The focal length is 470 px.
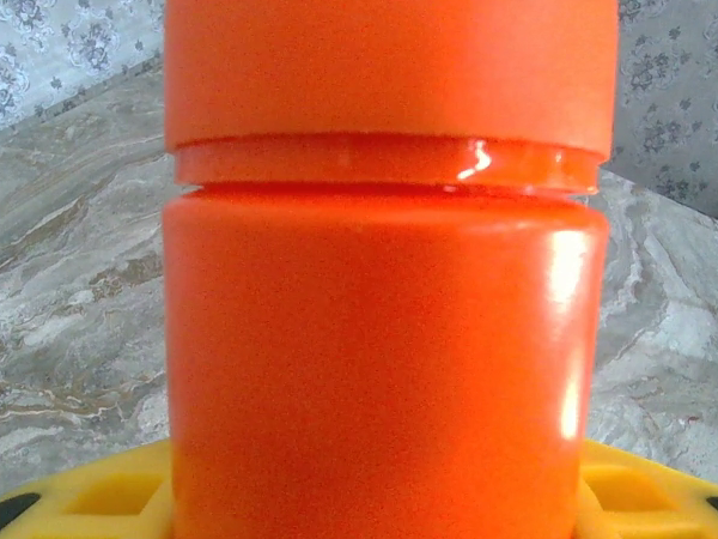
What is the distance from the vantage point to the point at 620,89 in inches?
23.52

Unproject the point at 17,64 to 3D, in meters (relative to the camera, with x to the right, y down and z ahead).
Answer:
(-0.328, -0.197, 0.448)

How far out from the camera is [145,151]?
47.1 centimetres

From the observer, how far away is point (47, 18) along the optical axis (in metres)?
0.454

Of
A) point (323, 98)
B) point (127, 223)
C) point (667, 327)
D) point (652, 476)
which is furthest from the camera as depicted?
point (667, 327)

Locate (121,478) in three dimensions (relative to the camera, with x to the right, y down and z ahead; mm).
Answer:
(-34, 30, 67)

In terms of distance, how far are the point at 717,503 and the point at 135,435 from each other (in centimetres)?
31.8

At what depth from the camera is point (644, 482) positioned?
0.219ft

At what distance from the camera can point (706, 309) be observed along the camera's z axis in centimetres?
46.6

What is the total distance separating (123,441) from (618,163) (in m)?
0.678

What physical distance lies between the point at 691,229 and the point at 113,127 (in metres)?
0.658

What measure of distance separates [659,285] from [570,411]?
0.508 meters

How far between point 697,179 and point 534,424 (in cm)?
72.6

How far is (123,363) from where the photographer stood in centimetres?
33.1

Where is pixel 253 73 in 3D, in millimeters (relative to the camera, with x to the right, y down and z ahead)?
(-11, -20, 48)

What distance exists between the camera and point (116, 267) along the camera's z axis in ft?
1.245

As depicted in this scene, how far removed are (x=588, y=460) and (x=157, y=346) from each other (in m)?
0.330

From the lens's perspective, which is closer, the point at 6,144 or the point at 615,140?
the point at 6,144

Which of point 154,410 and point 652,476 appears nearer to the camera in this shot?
point 652,476

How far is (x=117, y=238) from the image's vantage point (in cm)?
39.8

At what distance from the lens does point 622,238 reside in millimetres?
514

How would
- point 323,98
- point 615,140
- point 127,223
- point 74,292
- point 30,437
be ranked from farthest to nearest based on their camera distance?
point 615,140, point 127,223, point 74,292, point 30,437, point 323,98

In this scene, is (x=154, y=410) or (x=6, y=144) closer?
(x=154, y=410)
